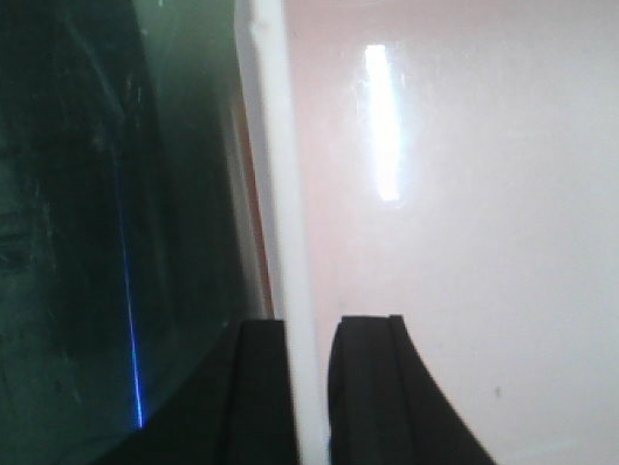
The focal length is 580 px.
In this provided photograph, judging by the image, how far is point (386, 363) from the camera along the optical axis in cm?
9.1

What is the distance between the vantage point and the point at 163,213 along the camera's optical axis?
0.692 feet

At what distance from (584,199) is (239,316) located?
135mm

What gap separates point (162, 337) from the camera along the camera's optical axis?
0.686ft

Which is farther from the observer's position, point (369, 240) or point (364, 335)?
point (369, 240)

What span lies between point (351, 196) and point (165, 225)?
68mm

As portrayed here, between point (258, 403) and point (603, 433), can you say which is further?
point (603, 433)

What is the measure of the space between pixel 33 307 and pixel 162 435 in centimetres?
14.9

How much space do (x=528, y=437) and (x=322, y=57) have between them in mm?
154

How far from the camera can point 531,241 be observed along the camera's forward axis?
0.21 metres

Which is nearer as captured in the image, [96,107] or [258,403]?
[258,403]

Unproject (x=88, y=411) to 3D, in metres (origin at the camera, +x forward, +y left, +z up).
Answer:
(0.204, 0.076, -0.061)

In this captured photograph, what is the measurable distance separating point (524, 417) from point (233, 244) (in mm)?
122

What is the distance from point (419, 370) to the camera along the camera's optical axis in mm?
90

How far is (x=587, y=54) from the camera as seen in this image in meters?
0.21

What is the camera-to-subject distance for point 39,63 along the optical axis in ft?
0.69

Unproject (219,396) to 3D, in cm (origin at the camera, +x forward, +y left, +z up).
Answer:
(8.3, 1.3, -2.3)

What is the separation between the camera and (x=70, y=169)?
0.21m

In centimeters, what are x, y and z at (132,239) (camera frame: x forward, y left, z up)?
(20.9, 6.3, -0.2)

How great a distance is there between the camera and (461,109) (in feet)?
0.67

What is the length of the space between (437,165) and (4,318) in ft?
0.52
